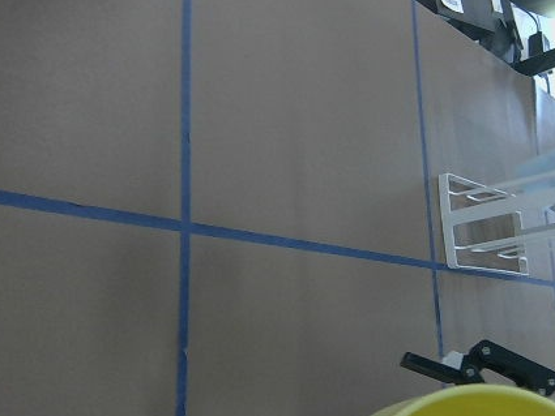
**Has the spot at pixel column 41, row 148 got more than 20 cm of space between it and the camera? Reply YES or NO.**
YES

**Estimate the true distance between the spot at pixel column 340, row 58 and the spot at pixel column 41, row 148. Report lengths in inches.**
15.8 in

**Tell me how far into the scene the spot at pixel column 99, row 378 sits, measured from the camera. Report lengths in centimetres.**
43.6 cm

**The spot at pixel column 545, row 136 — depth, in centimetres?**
117.0 cm

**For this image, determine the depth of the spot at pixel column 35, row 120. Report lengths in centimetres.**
44.2 cm

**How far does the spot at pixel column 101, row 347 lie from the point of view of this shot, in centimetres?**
44.2 cm

